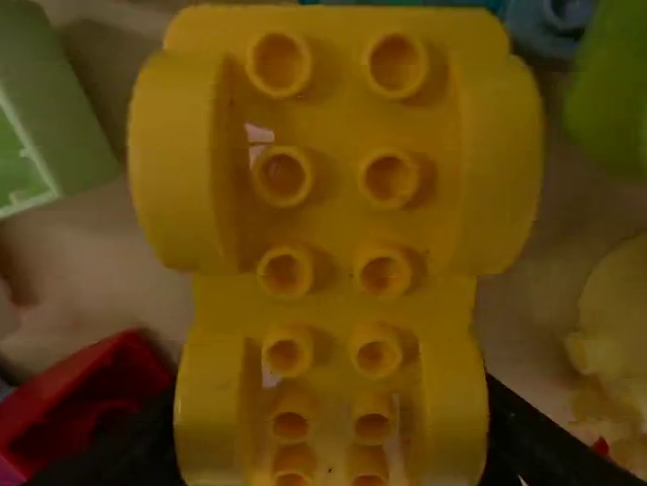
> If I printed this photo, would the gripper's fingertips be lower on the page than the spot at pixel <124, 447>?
No.
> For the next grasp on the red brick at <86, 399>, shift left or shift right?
Hmm, left.
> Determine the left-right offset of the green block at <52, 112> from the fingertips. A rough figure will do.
Looks like 5 centimeters left.
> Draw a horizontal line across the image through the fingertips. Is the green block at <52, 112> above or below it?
The green block at <52, 112> appears above the fingertips in the image.
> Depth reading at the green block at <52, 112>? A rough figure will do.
Around 7 centimeters.
